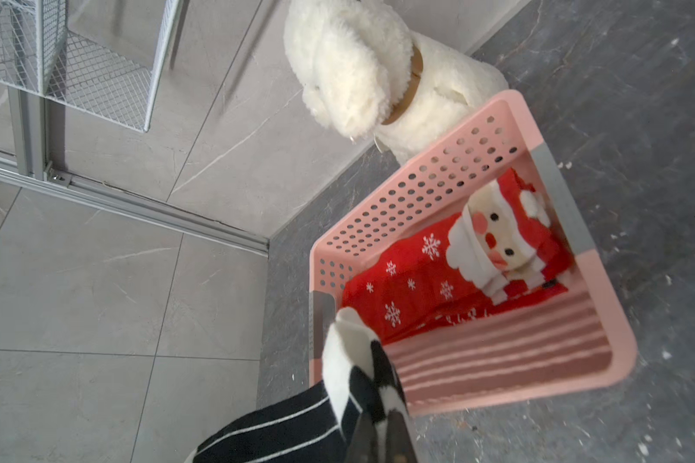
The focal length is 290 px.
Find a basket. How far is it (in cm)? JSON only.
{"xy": [555, 347], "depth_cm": 23.4}
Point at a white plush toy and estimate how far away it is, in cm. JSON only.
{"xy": [377, 90], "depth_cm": 20.5}
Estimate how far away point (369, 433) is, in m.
0.081
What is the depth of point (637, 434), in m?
0.193
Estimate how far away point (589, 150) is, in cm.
25.6
